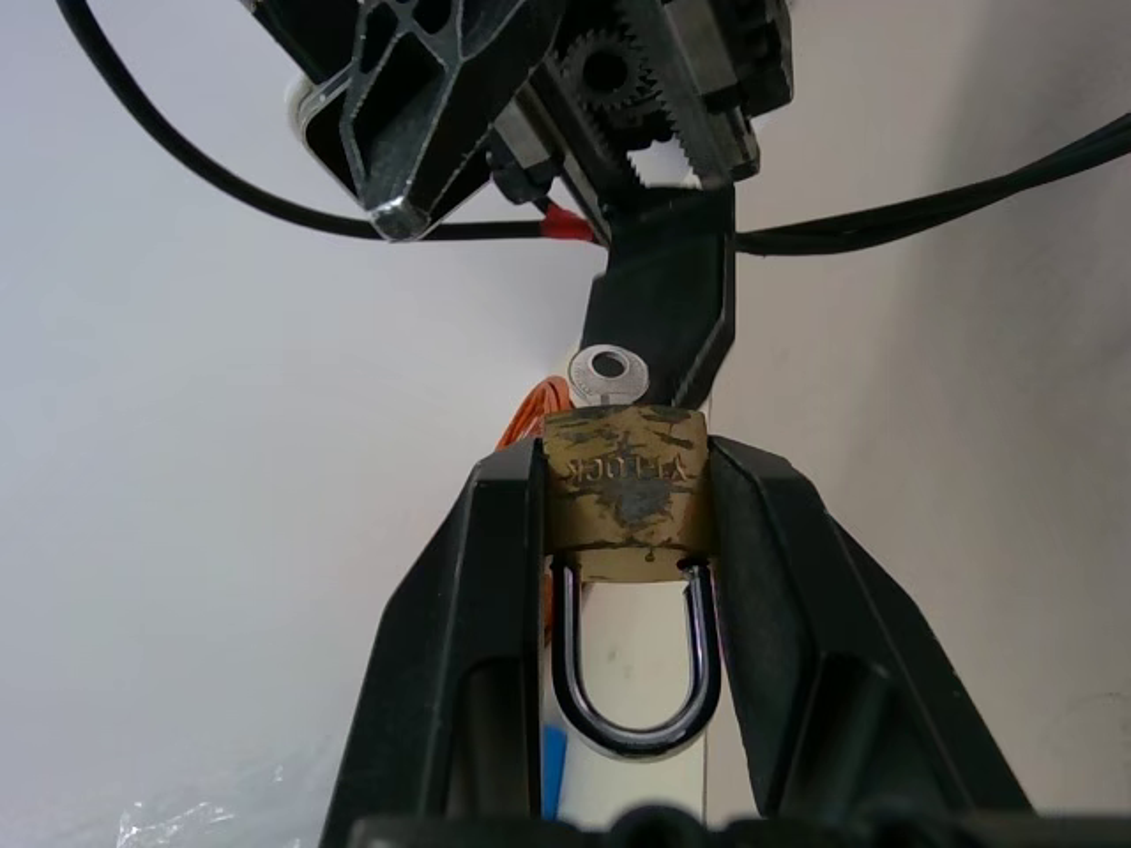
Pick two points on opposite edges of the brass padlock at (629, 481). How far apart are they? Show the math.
Real size ≈ 2.4 cm
Edge pixels: (628, 406), (631, 581)
Apparent size = √((631 − 628)² + (581 − 406)²) = 175 px
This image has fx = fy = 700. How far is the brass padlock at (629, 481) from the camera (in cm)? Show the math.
Depth = focal length × real size ÷ apparent size = 700 × 2.4 ÷ 175 = 9.6 cm
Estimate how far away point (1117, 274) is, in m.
0.194
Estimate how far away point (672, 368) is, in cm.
12.5
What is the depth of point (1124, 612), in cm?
16.0
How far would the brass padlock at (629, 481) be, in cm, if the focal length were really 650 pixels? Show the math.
Depth = focal length × real size ÷ apparent size = 650 × 2.4 ÷ 175 = 8.9 cm
